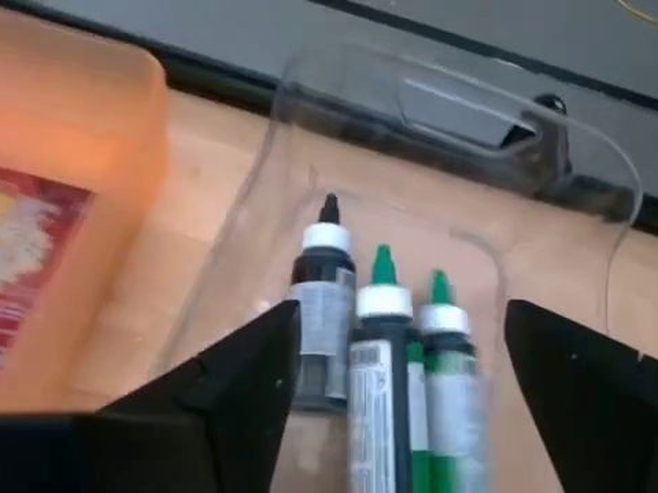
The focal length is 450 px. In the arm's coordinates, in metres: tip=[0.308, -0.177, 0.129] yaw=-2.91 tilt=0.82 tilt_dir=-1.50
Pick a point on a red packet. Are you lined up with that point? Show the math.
Red packet: pixel (4, 212)
Where the gripper would land, going straight down: (353, 379)
Gap right in the image ≈ -0.179 m
Gap up in the image ≈ 0.081 m
Image right, in the arm's axes = (cos(yaw), sin(yaw)) = (cos(-2.91), sin(-2.91)) = (-0.973, -0.230)
Image up, in the arm's axes = (-sin(yaw), cos(yaw)) = (0.230, -0.973)
Move = gap right * image right + gap up * image up = -0.179 * (-0.973, -0.230) + 0.081 * (0.230, -0.973) = (0.193, -0.038) m
Target = tip + move = (0.308, -0.177) + (0.193, -0.038) = (0.501, -0.215) m
Length of the move = sqrt(0.193^2 + (-0.038)^2) = 0.197 m
Lined up (within 0.02 m)? 0.197 >= 0.02, so no
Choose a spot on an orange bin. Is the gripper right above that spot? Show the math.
Orange bin: pixel (50, 95)
Where the gripper would land, going straight down: (353, 379)
Gap right in the image ≈ -0.182 m
Gap up in the image ≈ 0.162 m
Image right, in the arm's axes = (cos(yaw), sin(yaw)) = (cos(-2.91), sin(-2.91)) = (-0.973, -0.230)
Image up, in the arm's axes = (-sin(yaw), cos(yaw)) = (0.230, -0.973)
Move = gap right * image right + gap up * image up = -0.182 * (-0.973, -0.230) + 0.162 * (0.230, -0.973) = (0.214, -0.116) m
Target = tip + move = (0.308, -0.177) + (0.214, -0.116) = (0.522, -0.293) m
Length of the move = sqrt(0.214^2 + (-0.116)^2) = 0.243 m
Lined up (within 0.02 m)? 0.243 >= 0.02, so no
